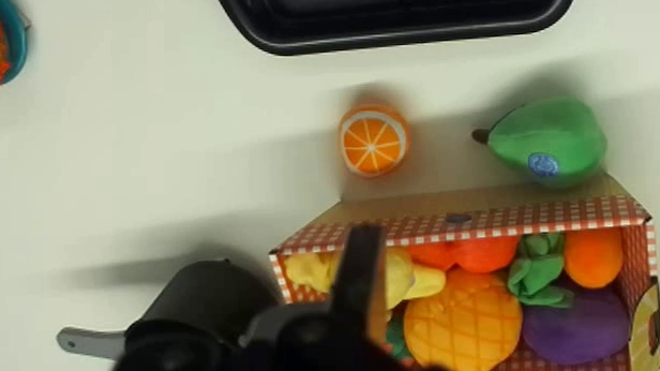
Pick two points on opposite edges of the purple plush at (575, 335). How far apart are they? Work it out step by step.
Actual size: about 6.0 cm
Edge pixels: (575, 286), (575, 364)
Size in the image = 364 - 286 = 78 px
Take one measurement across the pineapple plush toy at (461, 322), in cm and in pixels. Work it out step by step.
Actual size: about 6.9 cm
Edge pixels: (440, 293), (494, 366)
Size in the image = sqrt((494 - 440)^2 + (366 - 293)^2) = 91 px
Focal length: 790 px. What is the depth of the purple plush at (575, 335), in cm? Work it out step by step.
Depth = focal length * actual size / size in the image = 790 * 6.0 / 78 = 60.8 cm
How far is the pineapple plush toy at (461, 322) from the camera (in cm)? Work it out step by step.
Depth = focal length * actual size / size in the image = 790 * 6.9 / 91 = 59.9 cm
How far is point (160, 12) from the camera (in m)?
0.583
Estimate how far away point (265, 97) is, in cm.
60.8
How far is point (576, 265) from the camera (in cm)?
58.0
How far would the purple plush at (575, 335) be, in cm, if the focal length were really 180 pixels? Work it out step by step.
Depth = focal length * actual size / size in the image = 180 * 6.0 / 78 = 13.8 cm
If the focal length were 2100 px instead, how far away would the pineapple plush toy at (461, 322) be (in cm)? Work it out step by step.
Depth = focal length * actual size / size in the image = 2100 * 6.9 / 91 = 159.2 cm
